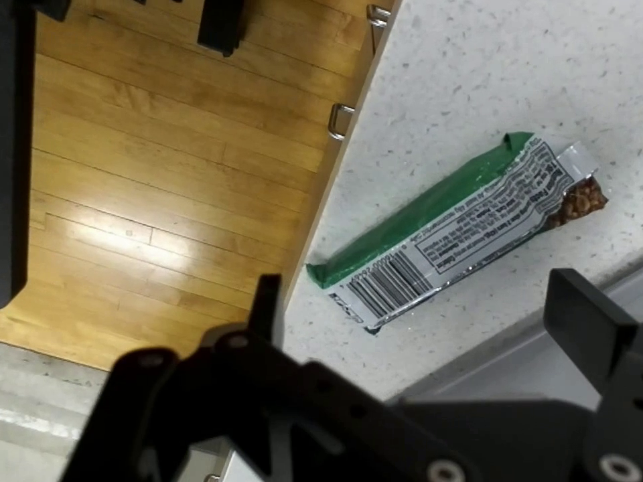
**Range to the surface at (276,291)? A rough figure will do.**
Close to 0.14 meters.

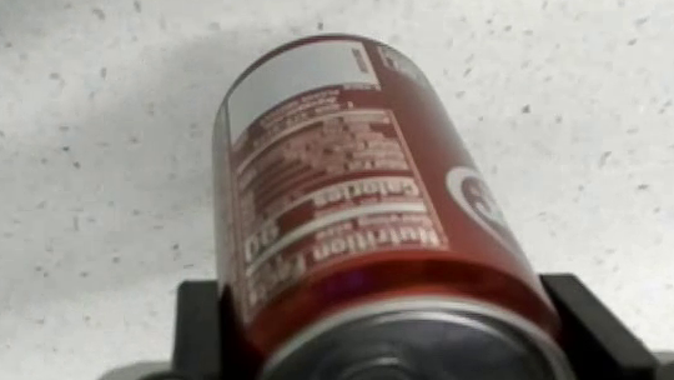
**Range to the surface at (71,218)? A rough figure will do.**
Close to 0.29 meters.

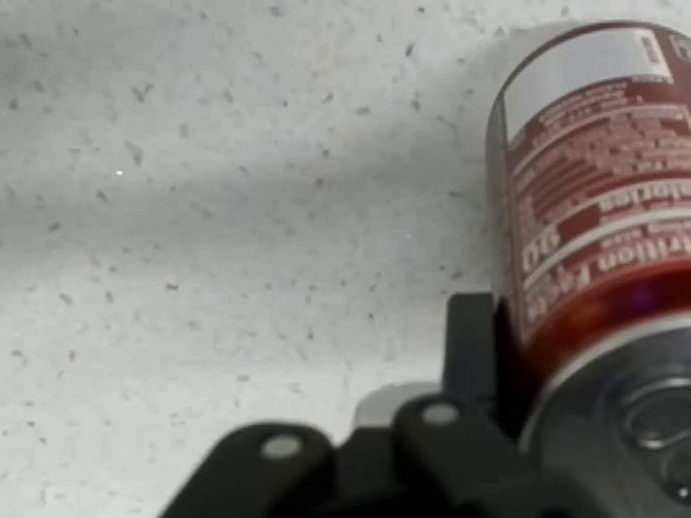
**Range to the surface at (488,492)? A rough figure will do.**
Close to 0.10 meters.

